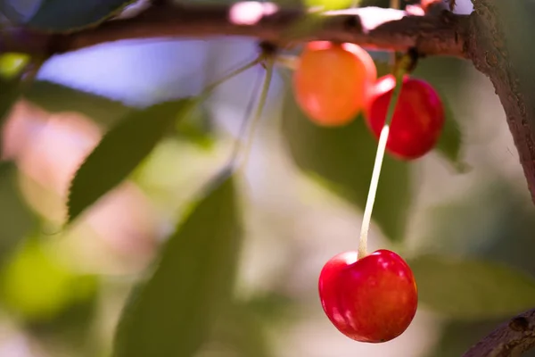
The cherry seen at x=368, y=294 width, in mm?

21 mm

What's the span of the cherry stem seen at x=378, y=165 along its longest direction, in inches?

1.6 in

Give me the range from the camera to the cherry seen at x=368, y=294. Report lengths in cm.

19.7 cm

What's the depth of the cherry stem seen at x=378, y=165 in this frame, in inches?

8.2 in

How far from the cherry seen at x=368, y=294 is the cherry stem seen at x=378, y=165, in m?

0.030 m

